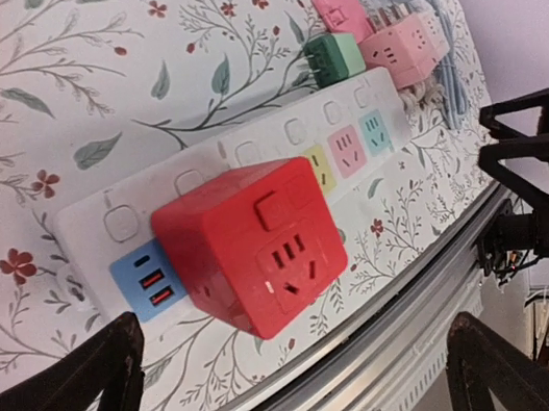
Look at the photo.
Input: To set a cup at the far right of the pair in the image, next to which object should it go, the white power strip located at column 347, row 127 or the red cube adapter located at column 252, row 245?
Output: The white power strip
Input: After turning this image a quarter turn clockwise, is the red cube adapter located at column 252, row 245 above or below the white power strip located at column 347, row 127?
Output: Above
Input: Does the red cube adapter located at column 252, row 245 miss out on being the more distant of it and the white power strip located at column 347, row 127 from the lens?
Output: Yes
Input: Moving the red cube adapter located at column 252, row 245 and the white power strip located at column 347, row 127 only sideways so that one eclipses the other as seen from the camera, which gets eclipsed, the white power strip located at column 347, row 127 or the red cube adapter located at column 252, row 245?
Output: The white power strip
